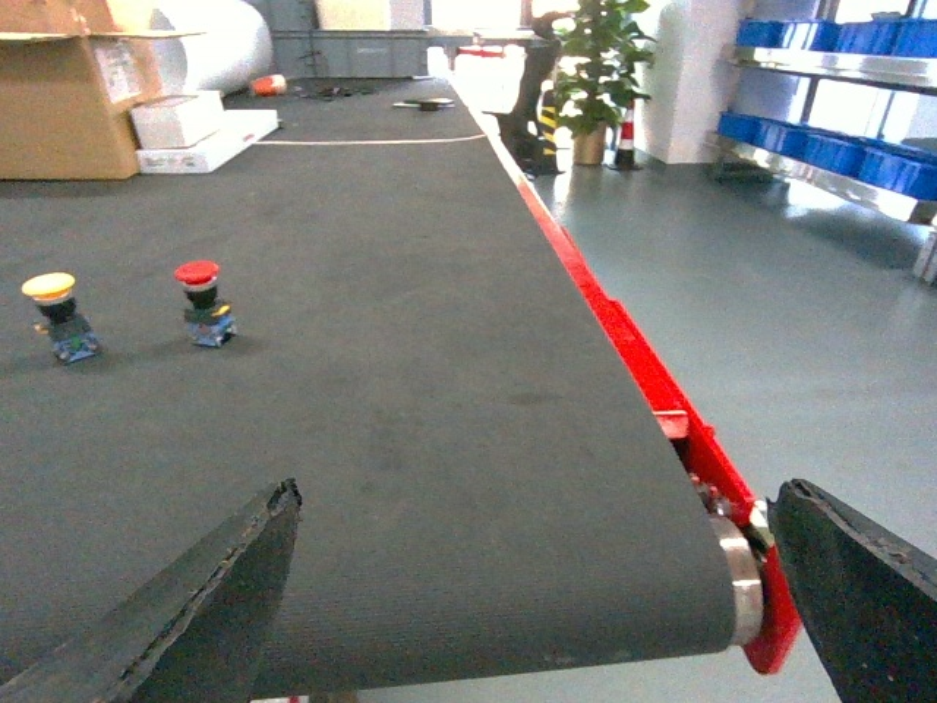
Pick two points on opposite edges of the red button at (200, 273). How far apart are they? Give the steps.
Physical span ≈ 3.9 cm
Edge pixels: (174, 273), (217, 273)
Span in the image = 217 - 174 = 43 px
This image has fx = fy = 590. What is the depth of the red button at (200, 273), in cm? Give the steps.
Distance = focal length * physical span / span in the image = 590 * 3.9 / 43 = 53.5 cm
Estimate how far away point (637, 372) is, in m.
0.557
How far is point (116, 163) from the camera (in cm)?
111.6
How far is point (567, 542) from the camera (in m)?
0.378
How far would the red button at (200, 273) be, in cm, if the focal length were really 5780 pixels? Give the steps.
Distance = focal length * physical span / span in the image = 5780 * 3.9 / 43 = 524.2 cm
